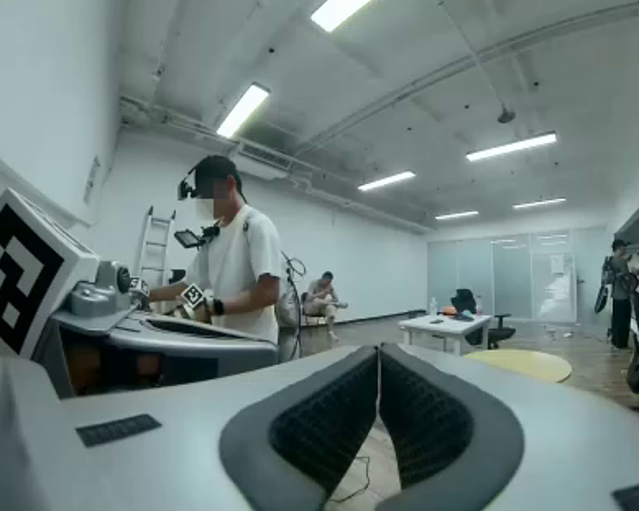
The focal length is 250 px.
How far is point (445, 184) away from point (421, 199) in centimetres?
120.6

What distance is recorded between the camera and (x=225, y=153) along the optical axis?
169.98 inches

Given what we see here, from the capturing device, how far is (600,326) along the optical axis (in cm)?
323.1

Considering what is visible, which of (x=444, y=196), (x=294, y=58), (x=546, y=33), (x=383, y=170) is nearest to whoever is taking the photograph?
(x=546, y=33)

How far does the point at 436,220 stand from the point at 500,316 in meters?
5.25

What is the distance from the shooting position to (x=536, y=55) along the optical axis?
5.125ft

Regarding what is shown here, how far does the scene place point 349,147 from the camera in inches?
181.43

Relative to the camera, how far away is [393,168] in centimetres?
539.8

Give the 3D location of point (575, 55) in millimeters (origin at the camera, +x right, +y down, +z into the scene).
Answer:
(2796, -2278, 1289)

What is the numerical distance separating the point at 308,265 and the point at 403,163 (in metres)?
3.10

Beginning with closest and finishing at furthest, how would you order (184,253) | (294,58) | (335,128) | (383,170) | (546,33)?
(546,33) → (294,58) → (335,128) → (184,253) → (383,170)

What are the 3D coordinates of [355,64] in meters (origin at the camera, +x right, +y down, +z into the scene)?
(0.311, -2.147, 2.316)

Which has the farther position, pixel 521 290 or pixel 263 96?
pixel 521 290

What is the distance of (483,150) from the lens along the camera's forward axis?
259.9 centimetres

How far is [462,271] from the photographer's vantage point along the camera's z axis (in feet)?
21.59

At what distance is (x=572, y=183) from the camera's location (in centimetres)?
418.2

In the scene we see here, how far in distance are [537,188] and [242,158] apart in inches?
279.53

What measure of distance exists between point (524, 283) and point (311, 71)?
6.81 m

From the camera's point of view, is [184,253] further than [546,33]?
Yes

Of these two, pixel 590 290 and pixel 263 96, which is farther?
pixel 590 290

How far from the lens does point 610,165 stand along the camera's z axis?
9.540 ft

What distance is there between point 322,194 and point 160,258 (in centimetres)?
317.7

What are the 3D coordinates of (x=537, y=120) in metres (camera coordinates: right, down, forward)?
(3.434, -2.152, 2.624)
